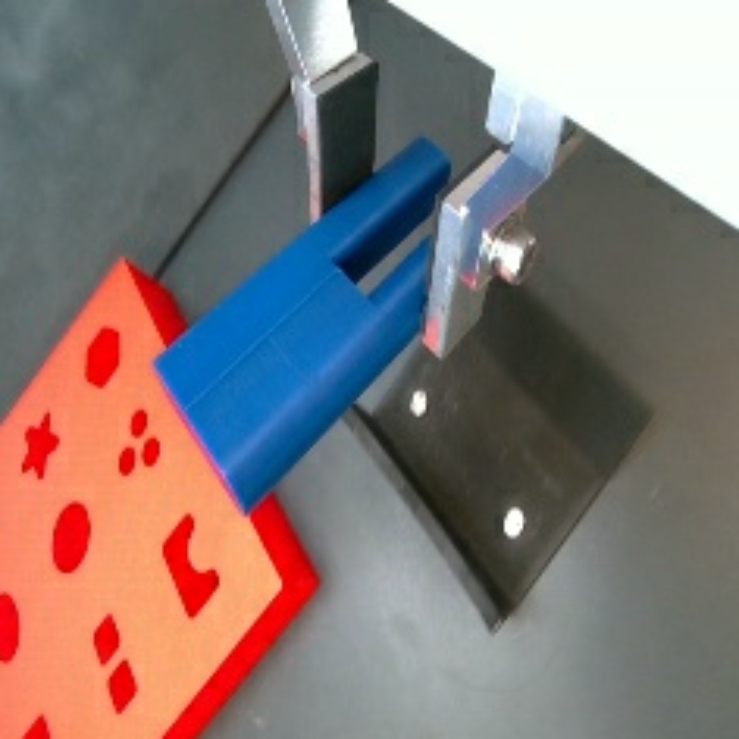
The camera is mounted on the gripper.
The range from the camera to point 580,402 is 26.1 cm.
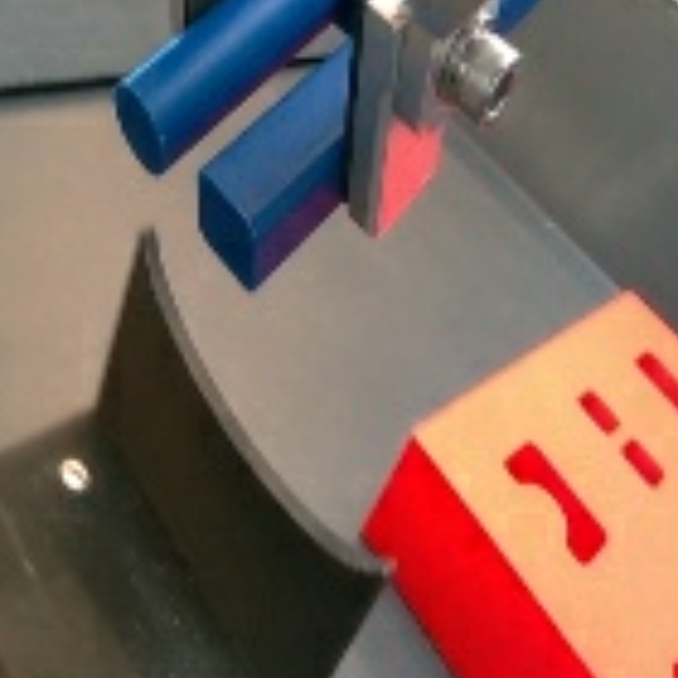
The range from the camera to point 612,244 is 58.6 cm.
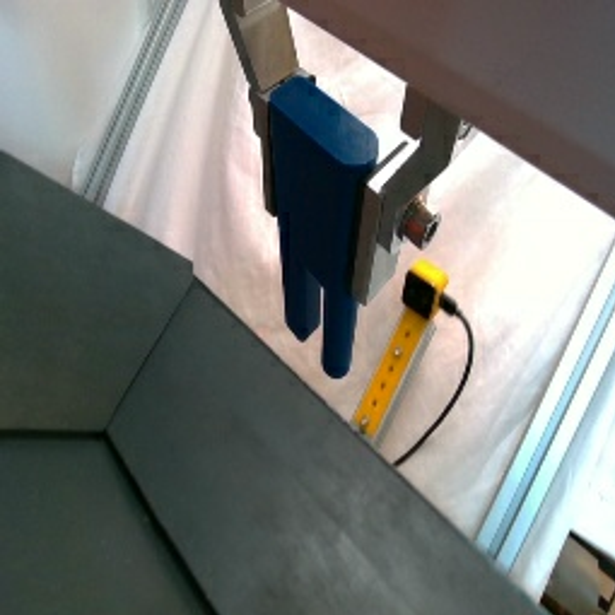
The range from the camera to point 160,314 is 51.2 cm.
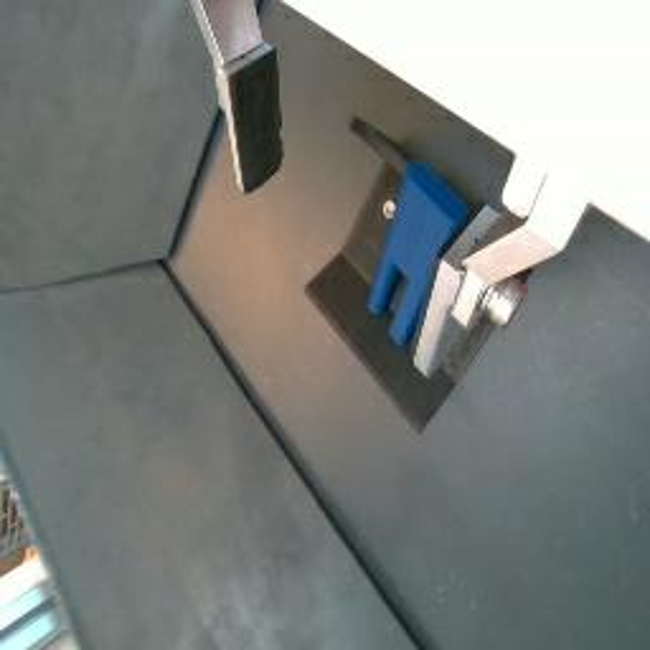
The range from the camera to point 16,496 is 37.2 cm.
